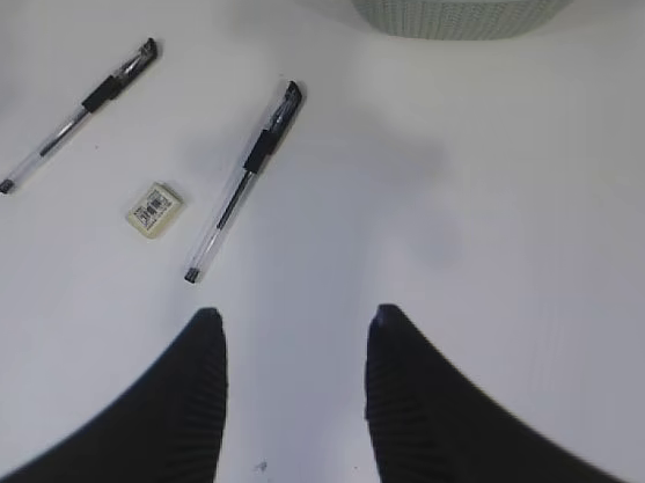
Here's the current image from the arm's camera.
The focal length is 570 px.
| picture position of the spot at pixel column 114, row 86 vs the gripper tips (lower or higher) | higher |
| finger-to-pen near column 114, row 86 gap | 13 inches |
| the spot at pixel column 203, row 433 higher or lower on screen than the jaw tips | lower |
